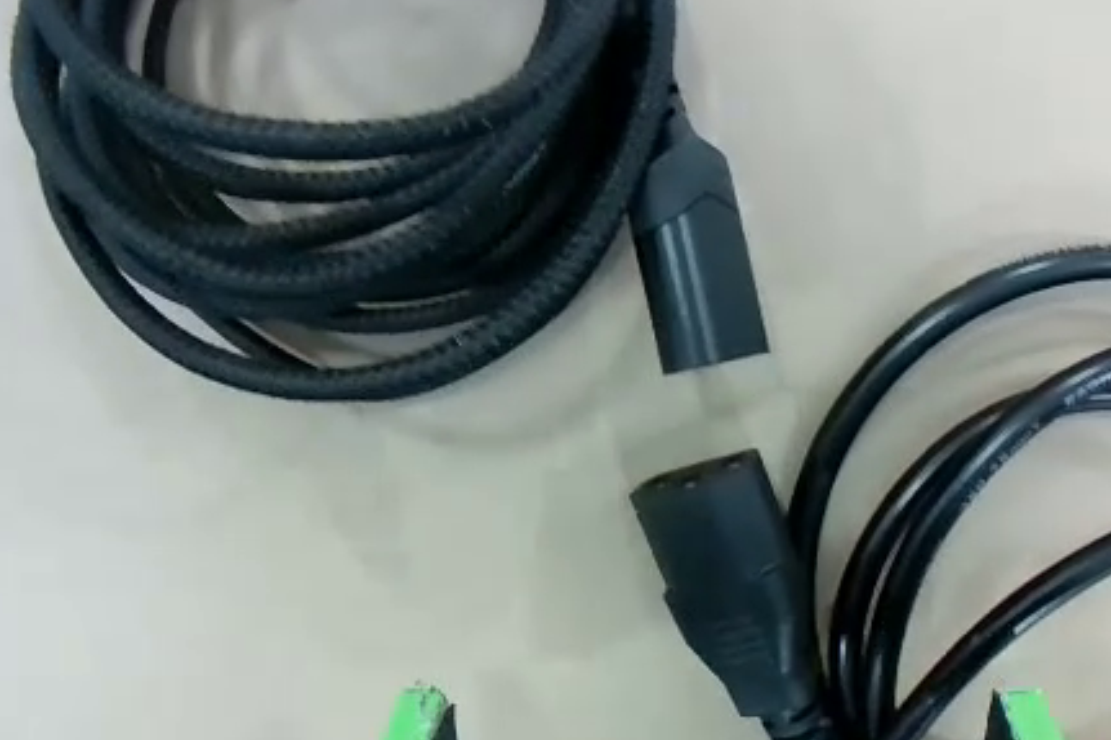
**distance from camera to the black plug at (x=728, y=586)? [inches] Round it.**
approx. 6 in

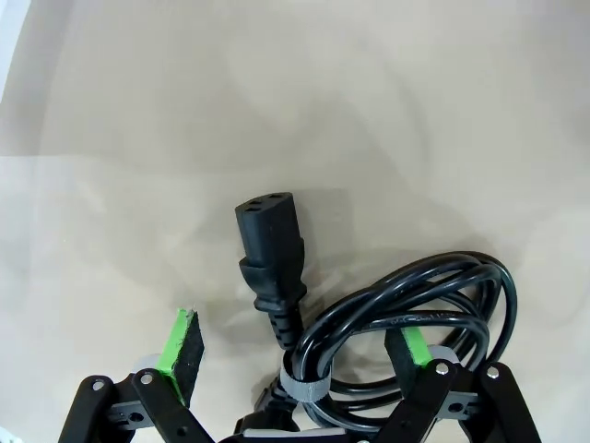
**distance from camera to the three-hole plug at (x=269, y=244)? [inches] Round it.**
approx. 4 in

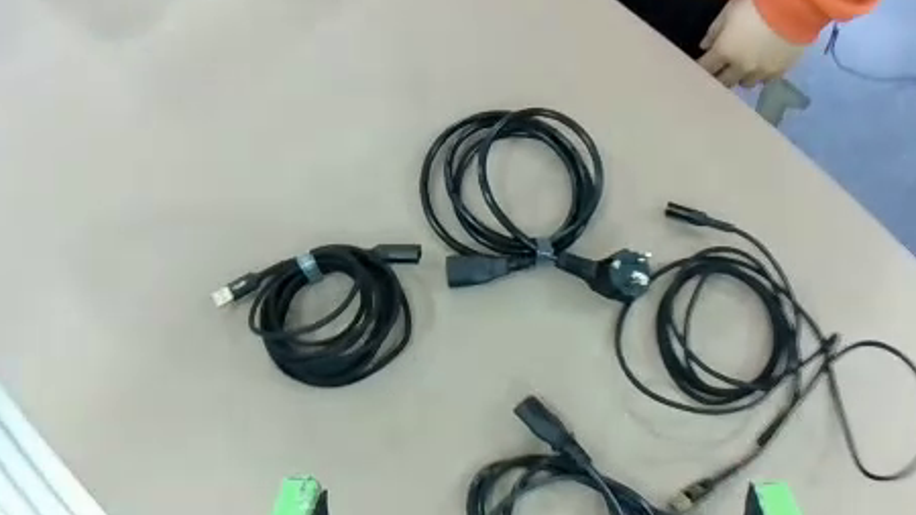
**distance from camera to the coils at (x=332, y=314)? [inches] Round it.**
approx. 21 in

